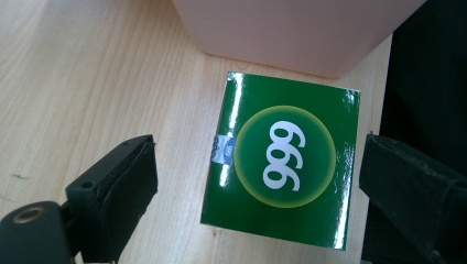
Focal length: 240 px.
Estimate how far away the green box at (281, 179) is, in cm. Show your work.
Real span ≈ 8.5 cm
Edges: (272, 237), (297, 82)
Span in pixels = √((297 − 272)² + (237 − 82)²) = 157 px
Distance from the camera = focal length × real span / span in pixels = 240 × 8.5 / 157 = 13.0 cm
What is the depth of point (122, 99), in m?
0.22
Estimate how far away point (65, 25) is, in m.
0.24
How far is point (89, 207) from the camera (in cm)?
6.0
